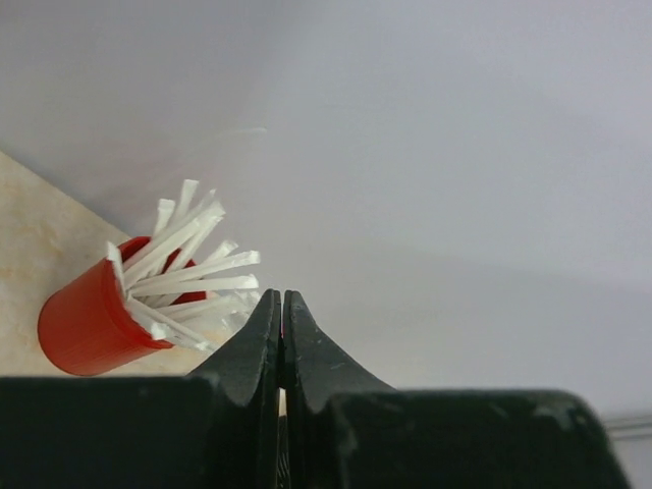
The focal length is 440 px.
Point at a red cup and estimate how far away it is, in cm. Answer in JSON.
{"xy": [93, 338], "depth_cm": 41.0}
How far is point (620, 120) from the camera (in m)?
0.415
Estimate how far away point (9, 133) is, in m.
0.496
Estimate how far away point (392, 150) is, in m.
0.464
